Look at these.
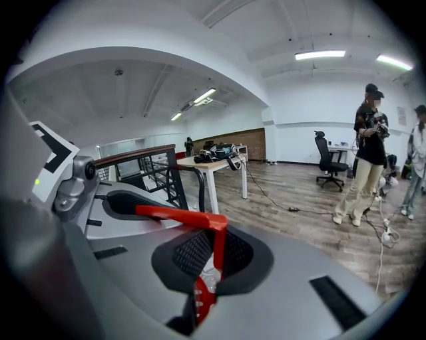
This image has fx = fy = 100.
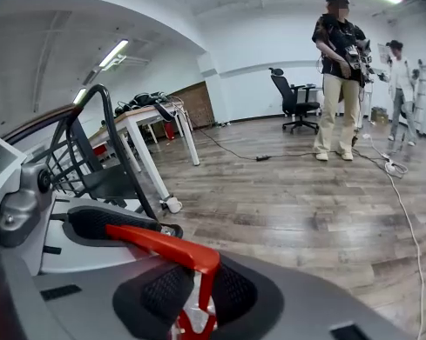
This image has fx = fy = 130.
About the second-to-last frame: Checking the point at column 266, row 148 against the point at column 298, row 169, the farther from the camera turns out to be the point at column 266, row 148.
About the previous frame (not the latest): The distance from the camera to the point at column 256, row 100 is 2.5 m.
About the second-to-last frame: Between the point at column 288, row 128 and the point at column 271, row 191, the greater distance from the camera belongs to the point at column 288, row 128.
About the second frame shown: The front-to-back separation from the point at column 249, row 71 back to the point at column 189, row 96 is 0.8 m.
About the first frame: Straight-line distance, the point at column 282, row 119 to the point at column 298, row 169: 1.8 m.
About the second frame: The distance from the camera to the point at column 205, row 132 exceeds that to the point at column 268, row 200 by 2.8 m.
